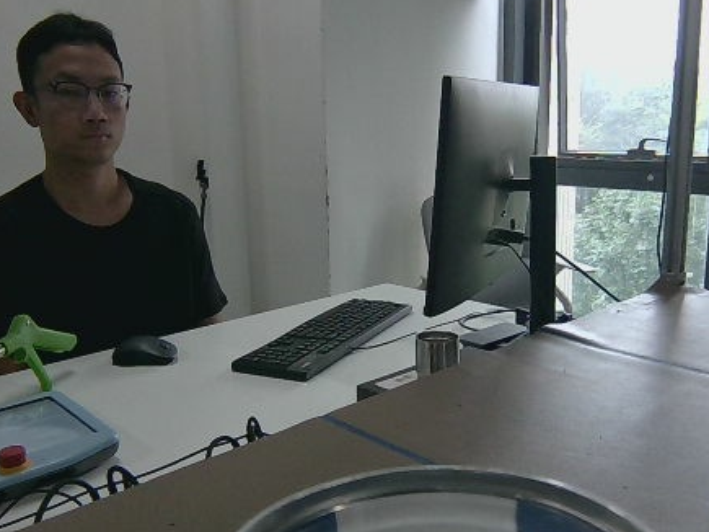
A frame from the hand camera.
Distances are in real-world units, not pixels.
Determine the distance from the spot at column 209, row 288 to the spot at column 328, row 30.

Around 1111 millimetres.

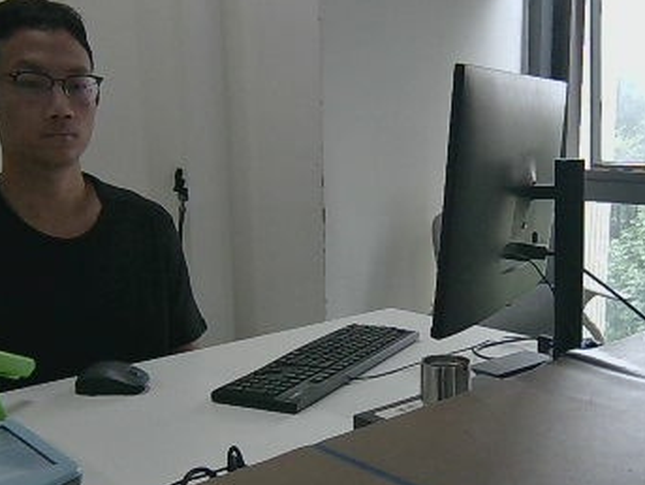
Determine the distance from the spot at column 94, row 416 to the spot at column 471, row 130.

Around 629 millimetres.

